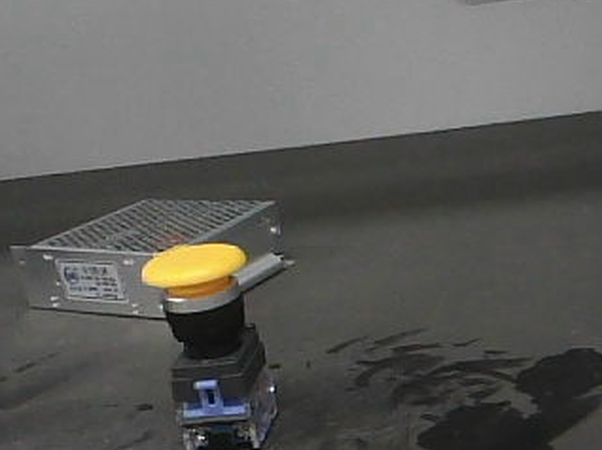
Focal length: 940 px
true width of the yellow-capped button (cm) ... 3.4
